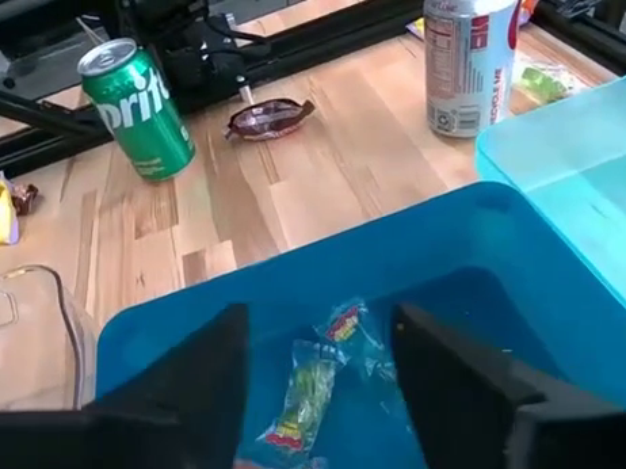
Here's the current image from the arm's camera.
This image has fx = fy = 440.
Question: To centre the silver can at (470, 26), which direction would be productive to pan, right or left? Format: JSON
Answer: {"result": "right"}

Question: If the robot kept only the right half of the image, would the part of the blue bin at (464, 256) still be visible? Format: JSON
Answer: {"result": "yes"}

